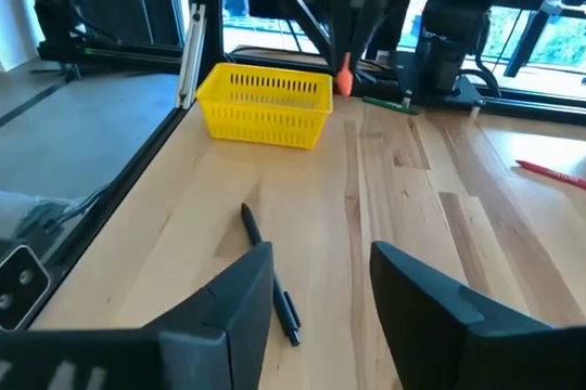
distance the yellow bin at (276,107) to the black pen at (282,302) ... 217 mm.
true width of the yellow bin ... 147 mm.
nearer to lens (the black pen / the yellow bin) ... The black pen.
